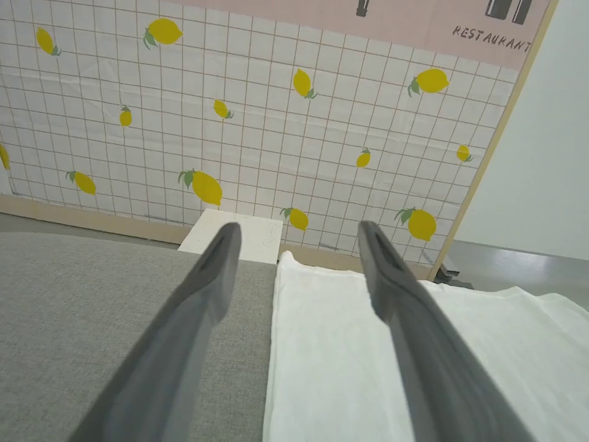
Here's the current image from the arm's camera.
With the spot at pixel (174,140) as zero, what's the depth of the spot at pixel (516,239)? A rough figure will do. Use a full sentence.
The spot at pixel (516,239) is more remote from the camera than the spot at pixel (174,140) by 323 mm.
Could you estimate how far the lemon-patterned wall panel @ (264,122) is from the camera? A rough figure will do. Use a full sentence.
The lemon-patterned wall panel @ (264,122) sits 723 mm from the camera.
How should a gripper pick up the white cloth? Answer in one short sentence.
Pinch a raised fold or edge of the cloth and lift it gently.
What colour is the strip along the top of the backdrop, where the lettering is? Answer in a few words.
Pale pink.
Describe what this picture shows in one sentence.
Two blurred dark gripper fingers point over a grey textured surface and a white cloth, with a white grid-patterned panel decorated with yellow lemons standing behind them.
